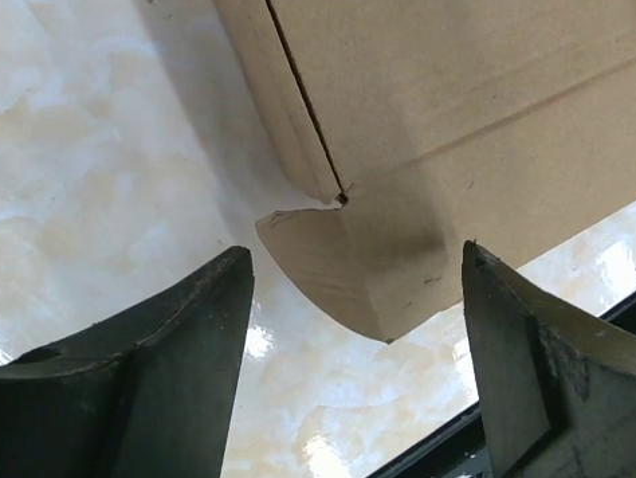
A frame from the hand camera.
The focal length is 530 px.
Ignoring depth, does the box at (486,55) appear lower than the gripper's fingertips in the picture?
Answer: No.
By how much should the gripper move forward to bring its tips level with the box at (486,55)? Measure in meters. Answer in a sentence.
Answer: In the gripper's forward direction, the gap from the tips to the box measures 0.043 m.
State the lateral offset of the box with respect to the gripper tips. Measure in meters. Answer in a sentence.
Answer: For the fingers to line up with the box, the hand should shift 0.036 m to the right.
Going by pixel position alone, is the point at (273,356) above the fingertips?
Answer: No.
